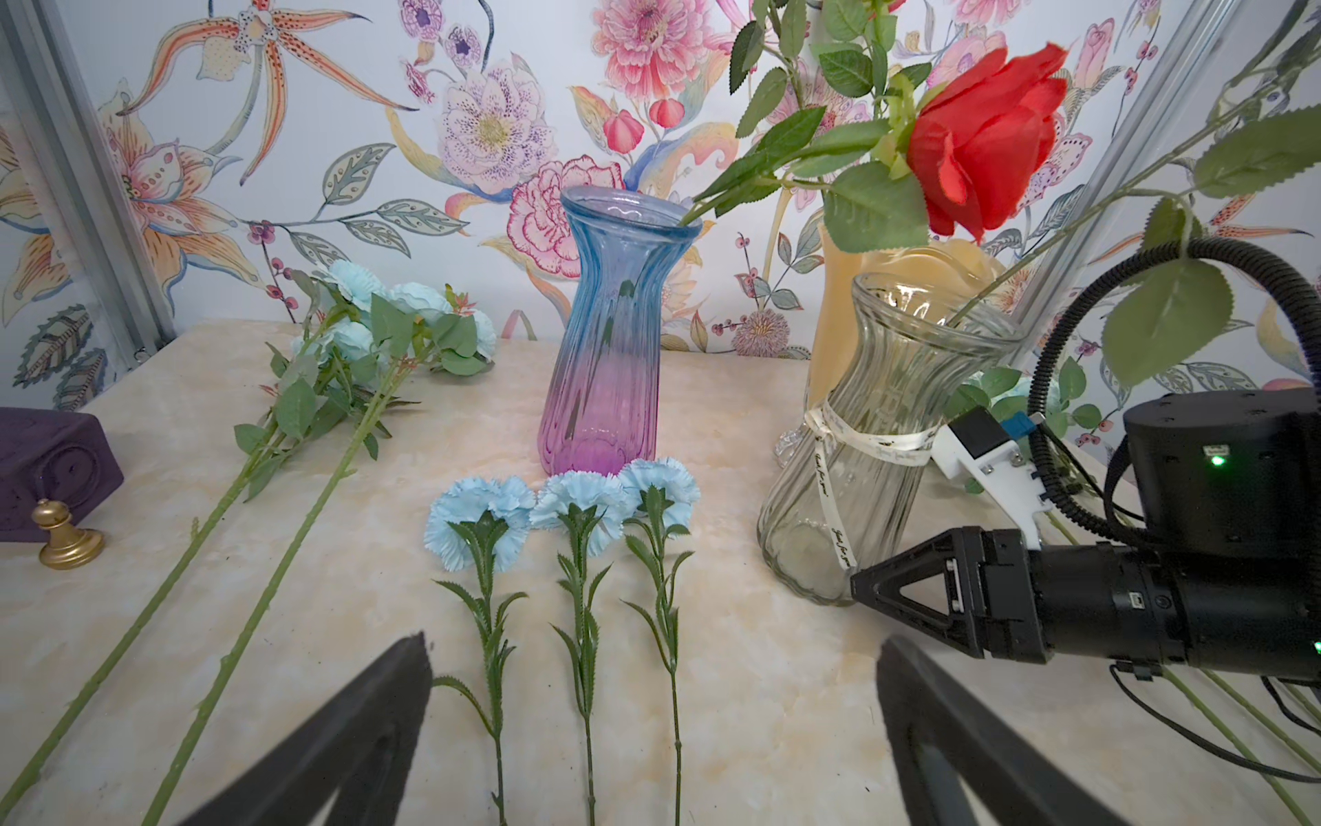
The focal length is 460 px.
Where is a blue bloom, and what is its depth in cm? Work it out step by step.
Location: (580, 489)
Endpoints: (544, 486), (622, 526)
Size in pixels = √((622 − 544)² + (526 − 486)²) = 88 px
Real size ≈ 6.6 cm
Distance = focal length × real size ÷ size in pixels = 460 × 6.6 ÷ 88 = 34.5 cm
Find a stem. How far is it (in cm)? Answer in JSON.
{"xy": [396, 374], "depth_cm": 41.6}
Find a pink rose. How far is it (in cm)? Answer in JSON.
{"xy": [539, 221], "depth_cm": 54.2}
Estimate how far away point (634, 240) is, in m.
0.291
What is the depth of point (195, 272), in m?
0.495
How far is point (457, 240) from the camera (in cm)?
53.3
